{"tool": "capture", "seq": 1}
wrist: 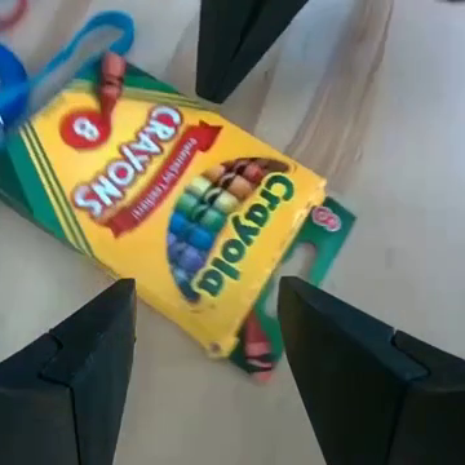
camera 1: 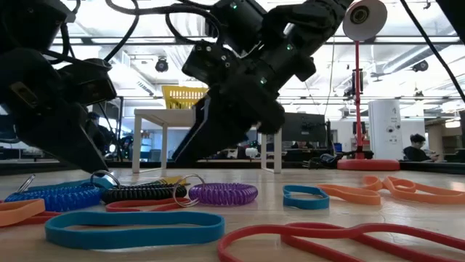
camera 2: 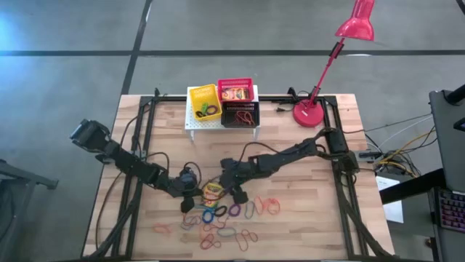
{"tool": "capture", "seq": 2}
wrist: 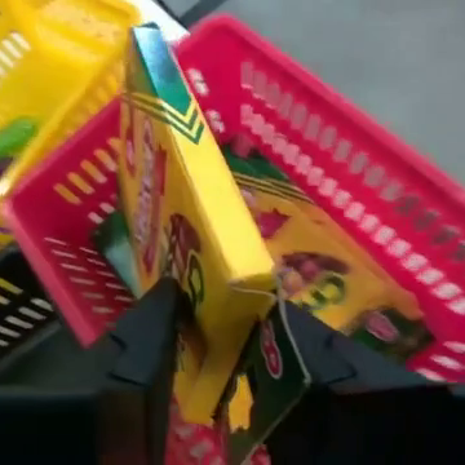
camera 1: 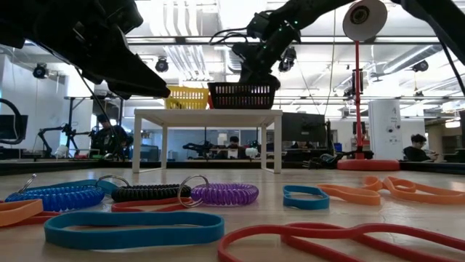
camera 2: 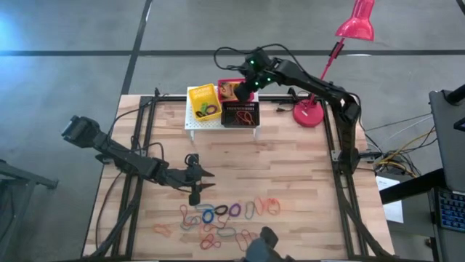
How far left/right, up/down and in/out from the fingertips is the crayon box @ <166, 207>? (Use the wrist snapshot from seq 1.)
0.5 inches left, 0.6 inches up and 1.4 inches forward from the fingertips.

